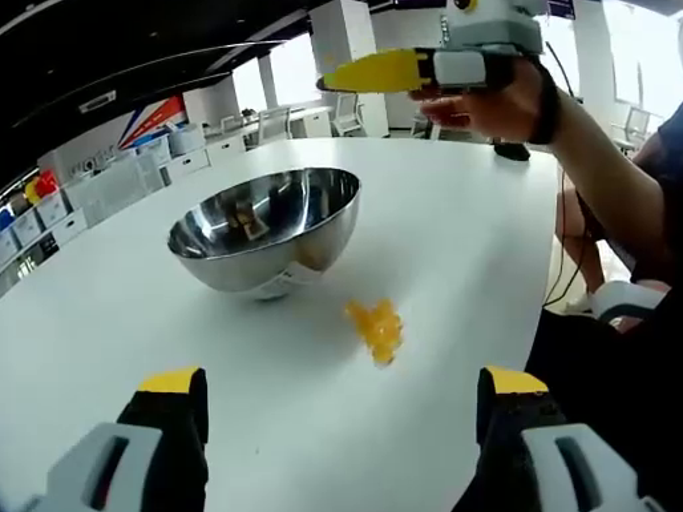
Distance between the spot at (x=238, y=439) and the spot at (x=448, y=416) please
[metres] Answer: 0.139 m
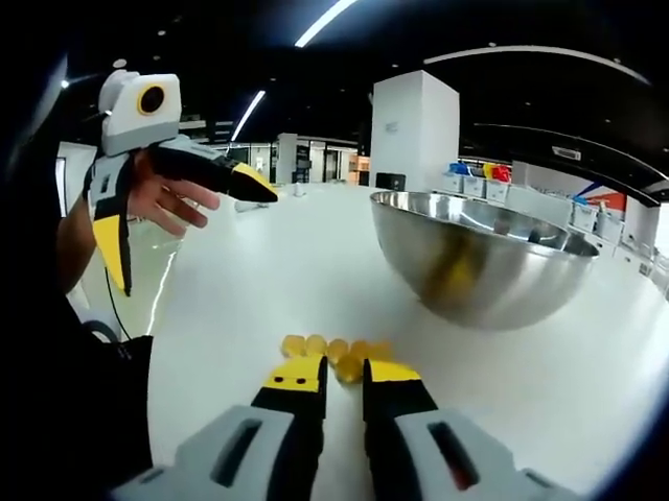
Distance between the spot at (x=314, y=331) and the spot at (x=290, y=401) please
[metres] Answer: 0.088 m
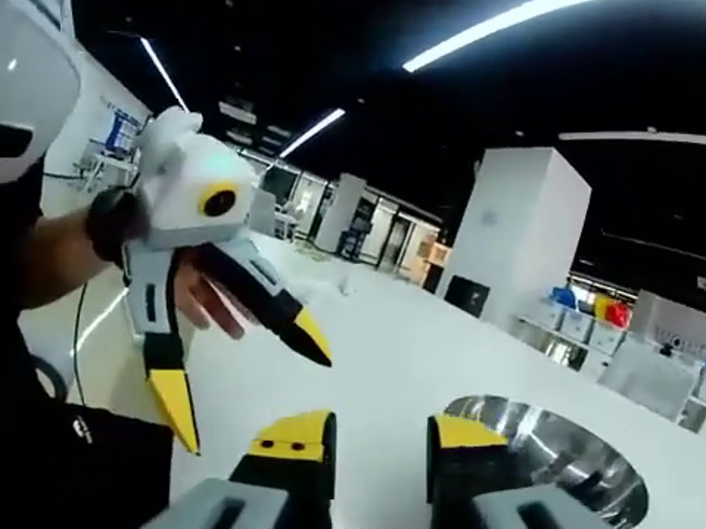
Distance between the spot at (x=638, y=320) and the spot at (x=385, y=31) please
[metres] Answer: 7.810 m
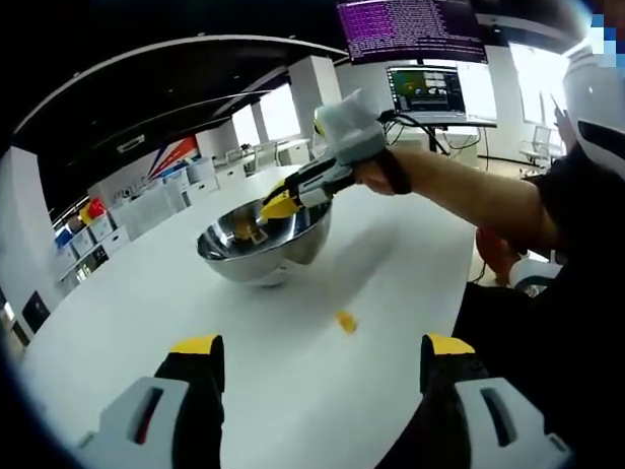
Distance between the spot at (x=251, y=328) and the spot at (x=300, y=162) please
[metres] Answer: 3.181 m
